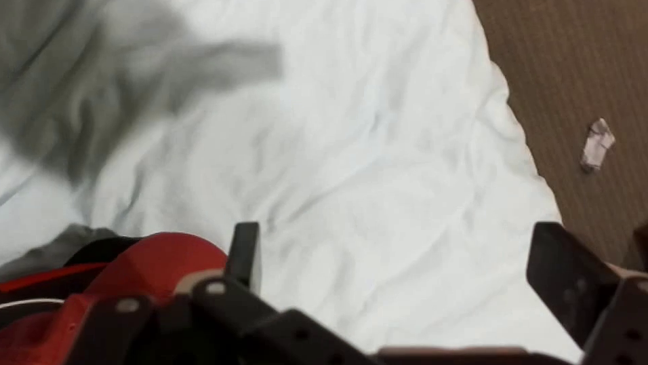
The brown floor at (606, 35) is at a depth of 161.3 cm.
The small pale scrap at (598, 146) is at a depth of 167.7 cm.
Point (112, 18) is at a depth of 41.0 cm.
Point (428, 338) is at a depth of 58.3 cm.
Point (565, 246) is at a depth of 14.2 cm.
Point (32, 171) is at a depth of 41.0 cm.
